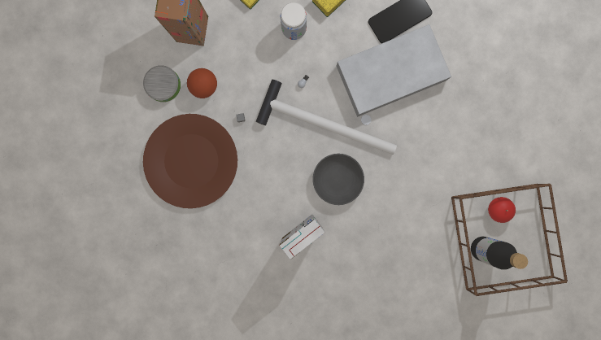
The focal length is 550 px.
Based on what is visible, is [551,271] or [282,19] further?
[551,271]

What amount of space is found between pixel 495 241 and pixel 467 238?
6.3 cm

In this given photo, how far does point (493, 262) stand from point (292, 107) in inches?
22.60

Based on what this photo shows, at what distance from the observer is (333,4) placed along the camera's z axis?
1325mm

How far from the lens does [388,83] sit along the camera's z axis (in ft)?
4.29

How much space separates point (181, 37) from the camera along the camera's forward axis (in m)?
1.30

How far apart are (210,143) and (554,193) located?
33.24 inches

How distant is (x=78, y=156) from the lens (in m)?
1.36

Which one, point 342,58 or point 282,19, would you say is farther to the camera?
point 342,58

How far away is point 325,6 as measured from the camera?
1.32 meters

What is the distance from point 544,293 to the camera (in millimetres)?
1341

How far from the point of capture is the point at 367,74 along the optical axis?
4.294 feet

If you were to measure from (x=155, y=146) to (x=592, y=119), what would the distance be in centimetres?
106.4

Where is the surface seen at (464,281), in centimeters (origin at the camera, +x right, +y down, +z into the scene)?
(39.5, 26.7, 133.8)

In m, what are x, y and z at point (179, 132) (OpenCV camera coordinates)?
(-0.296, -0.090, 1.350)

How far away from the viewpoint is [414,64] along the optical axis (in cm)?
130.9
